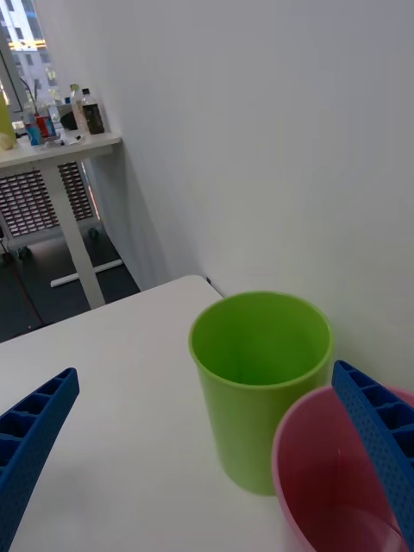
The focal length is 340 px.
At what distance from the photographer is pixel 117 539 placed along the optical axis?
0.423 meters

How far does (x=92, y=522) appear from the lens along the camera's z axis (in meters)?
0.444

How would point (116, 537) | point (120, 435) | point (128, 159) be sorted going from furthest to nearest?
point (128, 159) > point (120, 435) > point (116, 537)

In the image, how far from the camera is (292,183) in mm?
485

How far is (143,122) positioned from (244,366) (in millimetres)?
830

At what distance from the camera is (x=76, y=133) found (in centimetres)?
162.4

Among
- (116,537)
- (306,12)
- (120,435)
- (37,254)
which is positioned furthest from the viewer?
(37,254)

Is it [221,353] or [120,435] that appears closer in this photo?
[221,353]

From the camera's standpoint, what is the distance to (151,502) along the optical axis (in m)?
0.456

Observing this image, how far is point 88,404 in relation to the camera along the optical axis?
61.2 cm

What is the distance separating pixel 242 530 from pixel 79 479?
246 mm

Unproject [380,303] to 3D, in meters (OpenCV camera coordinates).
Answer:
(0.213, 0.029, 0.406)

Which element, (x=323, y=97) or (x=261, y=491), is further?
(x=261, y=491)

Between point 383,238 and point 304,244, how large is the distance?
0.141 m

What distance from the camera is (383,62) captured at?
1.028 ft

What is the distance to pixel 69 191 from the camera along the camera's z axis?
3277mm

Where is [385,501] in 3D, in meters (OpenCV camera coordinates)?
(0.198, 0.243, 0.365)

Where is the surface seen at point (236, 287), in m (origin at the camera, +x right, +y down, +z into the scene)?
(0.076, 0.020, 0.779)

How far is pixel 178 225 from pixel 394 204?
74.0cm

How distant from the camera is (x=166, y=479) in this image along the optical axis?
0.480 meters

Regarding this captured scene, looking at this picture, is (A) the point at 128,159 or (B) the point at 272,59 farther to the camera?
(A) the point at 128,159

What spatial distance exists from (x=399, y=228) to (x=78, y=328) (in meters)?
0.704

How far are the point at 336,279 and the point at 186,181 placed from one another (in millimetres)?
514
